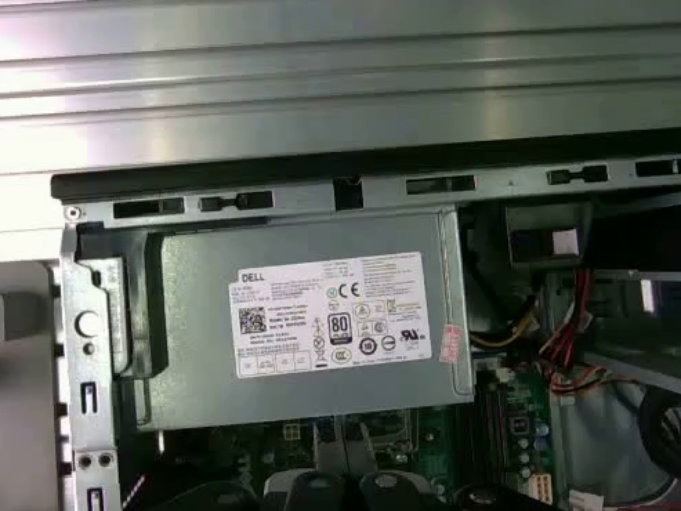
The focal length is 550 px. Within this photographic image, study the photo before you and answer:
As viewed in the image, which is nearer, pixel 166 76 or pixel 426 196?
pixel 426 196

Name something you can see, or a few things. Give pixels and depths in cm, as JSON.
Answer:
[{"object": "power-supply box", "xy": [308, 328], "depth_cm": 21.6}]

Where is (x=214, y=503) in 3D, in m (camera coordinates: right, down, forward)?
(-0.023, 0.045, 0.100)

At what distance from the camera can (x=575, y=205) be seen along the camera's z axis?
0.23 m

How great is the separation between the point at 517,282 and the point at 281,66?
0.722 ft

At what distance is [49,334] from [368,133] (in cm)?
25.6

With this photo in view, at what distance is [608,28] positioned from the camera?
39.8 cm

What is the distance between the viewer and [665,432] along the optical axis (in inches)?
13.25

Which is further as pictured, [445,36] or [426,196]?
[445,36]

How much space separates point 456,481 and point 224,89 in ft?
1.00

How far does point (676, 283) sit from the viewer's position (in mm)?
379

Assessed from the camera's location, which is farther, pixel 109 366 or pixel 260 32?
pixel 260 32

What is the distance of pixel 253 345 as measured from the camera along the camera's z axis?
214 mm

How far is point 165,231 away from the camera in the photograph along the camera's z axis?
0.21 m

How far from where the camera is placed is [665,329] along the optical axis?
14.63 inches

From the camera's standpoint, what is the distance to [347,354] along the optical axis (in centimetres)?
21.7

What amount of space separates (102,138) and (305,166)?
0.22m

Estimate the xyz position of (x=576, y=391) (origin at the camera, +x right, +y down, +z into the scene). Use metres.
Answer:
(0.149, 0.086, 0.355)
